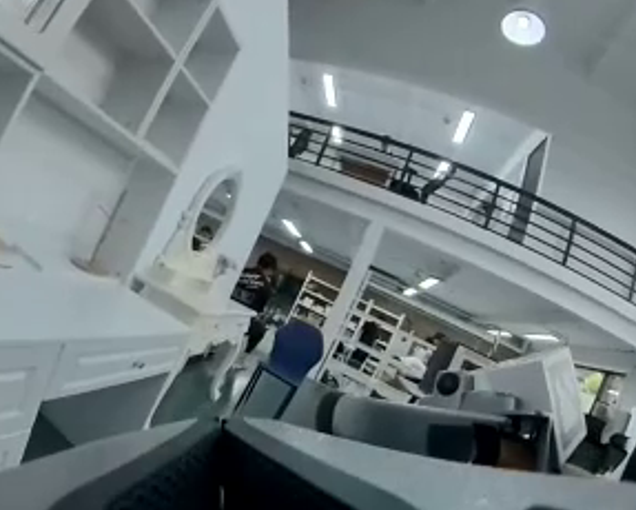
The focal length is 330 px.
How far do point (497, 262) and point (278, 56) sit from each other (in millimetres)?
4192

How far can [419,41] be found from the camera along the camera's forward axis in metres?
4.864

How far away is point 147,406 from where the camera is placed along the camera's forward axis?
42.72 inches

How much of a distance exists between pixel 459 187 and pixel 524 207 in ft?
3.404

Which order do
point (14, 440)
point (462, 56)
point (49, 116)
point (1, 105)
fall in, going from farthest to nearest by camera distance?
point (462, 56), point (49, 116), point (1, 105), point (14, 440)

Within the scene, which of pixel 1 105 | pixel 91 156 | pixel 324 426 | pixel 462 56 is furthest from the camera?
pixel 462 56

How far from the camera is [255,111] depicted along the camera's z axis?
2.177m

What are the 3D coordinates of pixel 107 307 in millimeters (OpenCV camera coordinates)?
(-598, 155, 826)

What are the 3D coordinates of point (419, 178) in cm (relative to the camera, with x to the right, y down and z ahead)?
(163.4, -119.1, 541.0)

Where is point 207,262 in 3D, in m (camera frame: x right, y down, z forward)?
(-0.772, 0.055, 2.267)

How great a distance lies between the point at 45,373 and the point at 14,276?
0.324 metres

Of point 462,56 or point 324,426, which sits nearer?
point 324,426

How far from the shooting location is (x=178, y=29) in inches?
38.74

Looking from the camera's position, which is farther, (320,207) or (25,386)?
(320,207)

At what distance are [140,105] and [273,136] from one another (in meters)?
1.747

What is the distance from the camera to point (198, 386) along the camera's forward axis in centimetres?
274.0

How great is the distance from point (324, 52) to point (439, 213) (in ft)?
10.383

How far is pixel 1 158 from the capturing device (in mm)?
676

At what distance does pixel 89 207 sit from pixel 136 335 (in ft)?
2.231

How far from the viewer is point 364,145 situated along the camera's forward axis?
547.2 cm

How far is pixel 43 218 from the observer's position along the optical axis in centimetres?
90.2

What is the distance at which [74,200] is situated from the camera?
1.014 m

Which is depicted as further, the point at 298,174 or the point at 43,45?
the point at 298,174
